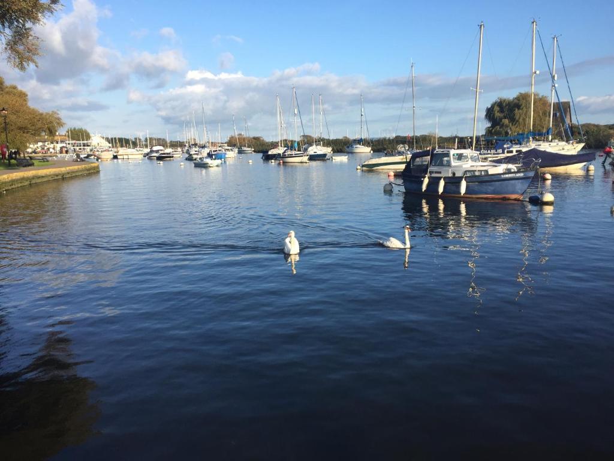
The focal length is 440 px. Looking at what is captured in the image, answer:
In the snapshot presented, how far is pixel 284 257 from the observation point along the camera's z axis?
57.2ft

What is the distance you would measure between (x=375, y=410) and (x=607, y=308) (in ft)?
25.5

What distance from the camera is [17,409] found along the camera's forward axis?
7.25 m

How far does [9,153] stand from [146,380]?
6229cm

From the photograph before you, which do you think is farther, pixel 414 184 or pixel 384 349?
pixel 414 184

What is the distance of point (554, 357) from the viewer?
8.73 meters

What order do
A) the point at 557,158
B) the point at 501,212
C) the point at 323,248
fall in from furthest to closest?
the point at 557,158
the point at 501,212
the point at 323,248

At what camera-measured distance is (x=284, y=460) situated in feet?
19.7

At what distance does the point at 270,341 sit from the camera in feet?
31.7

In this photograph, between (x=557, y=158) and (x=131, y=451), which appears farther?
(x=557, y=158)

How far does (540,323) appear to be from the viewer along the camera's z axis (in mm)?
10422

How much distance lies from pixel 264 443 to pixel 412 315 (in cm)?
577

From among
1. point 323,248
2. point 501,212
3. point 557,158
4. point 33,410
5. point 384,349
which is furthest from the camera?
point 557,158

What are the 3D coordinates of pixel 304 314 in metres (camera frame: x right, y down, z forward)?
(-0.07, 2.14, 11.30)

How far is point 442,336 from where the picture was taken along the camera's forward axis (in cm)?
974

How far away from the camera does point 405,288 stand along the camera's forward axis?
13.3 m

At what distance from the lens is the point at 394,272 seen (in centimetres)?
1499

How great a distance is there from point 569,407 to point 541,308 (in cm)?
477

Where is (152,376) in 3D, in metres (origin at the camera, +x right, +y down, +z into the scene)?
(-2.90, 2.72, 8.30)

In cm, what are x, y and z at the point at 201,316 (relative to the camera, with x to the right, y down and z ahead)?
(-269, 220, 1137)

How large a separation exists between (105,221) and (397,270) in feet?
61.7

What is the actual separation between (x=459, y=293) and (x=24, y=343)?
1103 cm

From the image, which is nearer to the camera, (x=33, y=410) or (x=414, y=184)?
(x=33, y=410)
